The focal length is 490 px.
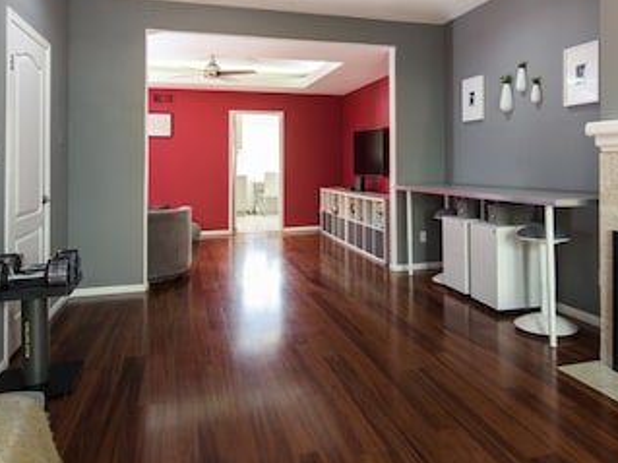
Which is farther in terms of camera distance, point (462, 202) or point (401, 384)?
point (462, 202)

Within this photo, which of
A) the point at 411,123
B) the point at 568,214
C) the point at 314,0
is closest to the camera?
the point at 568,214

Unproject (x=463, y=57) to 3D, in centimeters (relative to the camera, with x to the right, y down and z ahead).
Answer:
(161, -182, 486)

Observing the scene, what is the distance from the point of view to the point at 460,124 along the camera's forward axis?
503 cm

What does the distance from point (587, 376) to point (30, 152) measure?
3663mm

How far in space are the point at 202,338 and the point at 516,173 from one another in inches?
114

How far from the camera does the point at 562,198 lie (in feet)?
9.77

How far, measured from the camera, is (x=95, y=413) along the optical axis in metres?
2.40

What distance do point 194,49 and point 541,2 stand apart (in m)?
3.63

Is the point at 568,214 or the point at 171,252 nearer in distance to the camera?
the point at 568,214

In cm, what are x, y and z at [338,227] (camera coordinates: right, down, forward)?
(45, -10, 734)

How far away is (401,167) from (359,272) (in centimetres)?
121

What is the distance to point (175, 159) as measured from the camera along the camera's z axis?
811cm

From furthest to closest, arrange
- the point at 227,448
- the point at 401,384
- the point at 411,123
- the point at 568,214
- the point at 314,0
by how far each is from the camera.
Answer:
the point at 411,123
the point at 314,0
the point at 568,214
the point at 401,384
the point at 227,448

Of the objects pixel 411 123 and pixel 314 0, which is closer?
pixel 314 0

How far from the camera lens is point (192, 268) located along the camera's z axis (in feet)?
18.8

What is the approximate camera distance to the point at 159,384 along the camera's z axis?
107 inches

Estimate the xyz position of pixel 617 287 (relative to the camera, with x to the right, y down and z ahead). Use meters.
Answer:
(1.67, 0.29, 2.63)

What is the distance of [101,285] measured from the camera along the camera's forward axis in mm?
4509

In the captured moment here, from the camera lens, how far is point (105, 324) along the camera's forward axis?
146 inches

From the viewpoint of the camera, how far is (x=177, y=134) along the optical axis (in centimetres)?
806

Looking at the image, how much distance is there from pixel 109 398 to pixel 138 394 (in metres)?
0.13

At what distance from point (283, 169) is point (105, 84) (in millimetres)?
4382
